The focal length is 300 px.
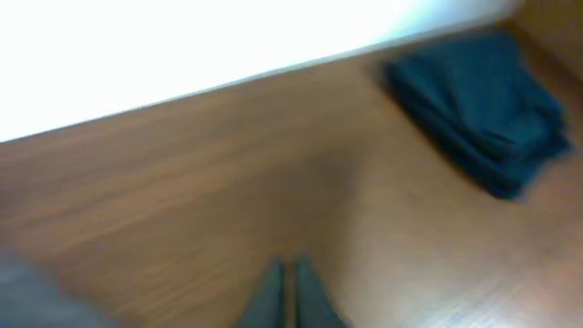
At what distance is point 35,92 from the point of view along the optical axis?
0.975 ft

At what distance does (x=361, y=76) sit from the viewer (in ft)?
1.613

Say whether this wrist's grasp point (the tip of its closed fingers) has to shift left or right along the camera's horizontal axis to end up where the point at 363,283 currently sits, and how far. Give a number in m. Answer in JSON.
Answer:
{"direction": "right", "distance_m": 0.079}

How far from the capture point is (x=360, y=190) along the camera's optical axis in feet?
1.255

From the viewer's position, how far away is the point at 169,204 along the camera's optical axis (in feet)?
1.061

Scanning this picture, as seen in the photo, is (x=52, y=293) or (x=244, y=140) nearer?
(x=52, y=293)

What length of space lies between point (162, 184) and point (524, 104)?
562 millimetres

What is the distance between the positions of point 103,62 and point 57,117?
92 millimetres

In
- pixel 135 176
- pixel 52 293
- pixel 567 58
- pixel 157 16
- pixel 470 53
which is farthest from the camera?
pixel 567 58

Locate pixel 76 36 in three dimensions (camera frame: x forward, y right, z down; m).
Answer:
(0.274, -0.202, -0.119)

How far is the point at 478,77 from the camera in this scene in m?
0.463

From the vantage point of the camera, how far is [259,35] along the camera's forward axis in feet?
1.273

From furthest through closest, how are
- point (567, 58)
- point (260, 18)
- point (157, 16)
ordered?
point (567, 58) > point (260, 18) > point (157, 16)

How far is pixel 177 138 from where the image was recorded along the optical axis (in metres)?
0.366

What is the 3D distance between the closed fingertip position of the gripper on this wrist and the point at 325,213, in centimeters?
26.6

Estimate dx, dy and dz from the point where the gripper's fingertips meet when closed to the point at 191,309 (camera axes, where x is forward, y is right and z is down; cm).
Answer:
(18.3, -9.5, 10.4)

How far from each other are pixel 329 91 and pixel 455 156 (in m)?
0.211

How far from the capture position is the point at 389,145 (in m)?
0.432

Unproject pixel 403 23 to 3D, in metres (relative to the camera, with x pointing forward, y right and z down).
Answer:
(0.535, 0.201, -0.257)

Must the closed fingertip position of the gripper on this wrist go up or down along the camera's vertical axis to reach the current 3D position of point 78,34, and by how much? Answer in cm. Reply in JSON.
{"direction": "up", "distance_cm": 15.5}

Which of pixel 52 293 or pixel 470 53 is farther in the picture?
pixel 470 53

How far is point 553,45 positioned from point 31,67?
93.8 cm

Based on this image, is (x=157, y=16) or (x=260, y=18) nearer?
(x=157, y=16)

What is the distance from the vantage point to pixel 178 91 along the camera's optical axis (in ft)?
1.294

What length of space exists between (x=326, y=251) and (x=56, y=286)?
26.2 centimetres

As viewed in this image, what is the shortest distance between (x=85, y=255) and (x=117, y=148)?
0.399 ft

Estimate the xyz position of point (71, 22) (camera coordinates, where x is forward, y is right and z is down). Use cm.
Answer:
(26.2, -19.8, -12.7)
